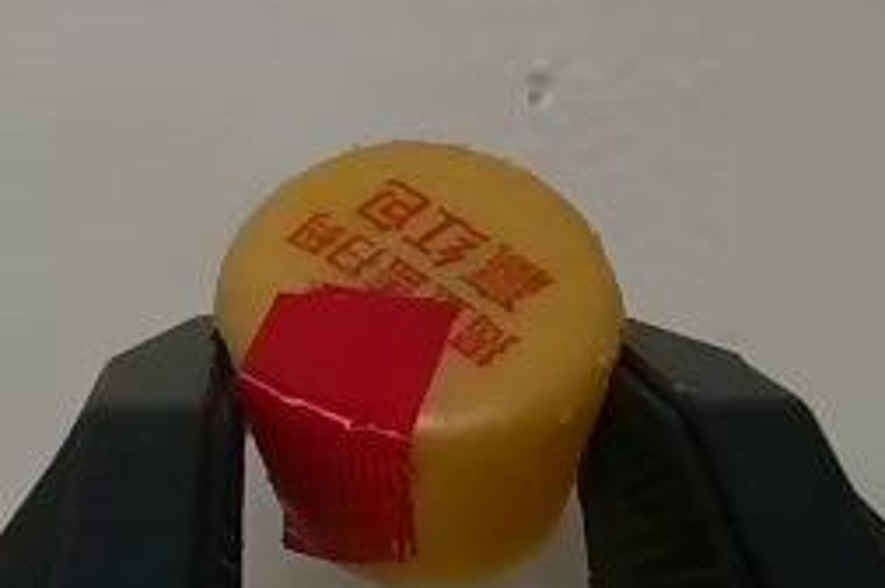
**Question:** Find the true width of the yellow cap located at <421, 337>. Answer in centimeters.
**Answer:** I'd put it at 2.5 centimeters.

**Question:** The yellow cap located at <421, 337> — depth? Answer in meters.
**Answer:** Maybe 0.085 meters.

